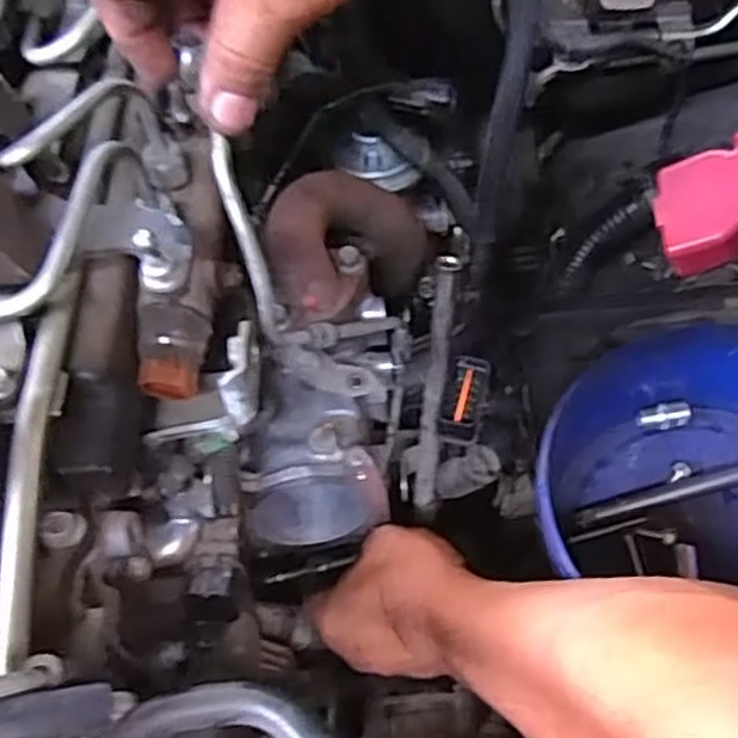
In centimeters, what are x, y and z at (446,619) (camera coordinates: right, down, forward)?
(3.8, 12.1, 37.6)

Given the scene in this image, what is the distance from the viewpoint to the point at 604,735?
27.6cm

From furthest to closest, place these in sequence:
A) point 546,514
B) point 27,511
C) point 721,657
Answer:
point 546,514 → point 27,511 → point 721,657

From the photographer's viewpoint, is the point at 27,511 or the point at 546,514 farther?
the point at 546,514

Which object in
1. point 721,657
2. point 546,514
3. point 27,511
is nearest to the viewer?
point 721,657

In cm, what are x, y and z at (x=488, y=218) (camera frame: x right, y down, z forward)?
(7.9, -9.0, 54.0)

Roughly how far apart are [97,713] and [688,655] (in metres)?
0.196

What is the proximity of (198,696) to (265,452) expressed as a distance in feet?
0.603

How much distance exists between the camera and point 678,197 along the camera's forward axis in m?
0.390

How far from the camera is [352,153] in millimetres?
614

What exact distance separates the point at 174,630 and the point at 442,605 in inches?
5.13

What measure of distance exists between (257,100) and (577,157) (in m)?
0.483

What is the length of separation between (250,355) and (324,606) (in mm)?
159

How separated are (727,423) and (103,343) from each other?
0.361m

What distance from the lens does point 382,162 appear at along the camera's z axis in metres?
0.598

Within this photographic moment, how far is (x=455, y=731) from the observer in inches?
17.42

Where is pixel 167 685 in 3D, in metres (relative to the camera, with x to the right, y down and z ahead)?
(-0.103, 0.167, 0.420)

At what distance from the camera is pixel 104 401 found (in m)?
0.354

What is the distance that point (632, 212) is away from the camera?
55.2cm

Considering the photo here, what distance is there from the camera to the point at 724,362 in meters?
0.473

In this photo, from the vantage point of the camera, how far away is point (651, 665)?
0.267 metres
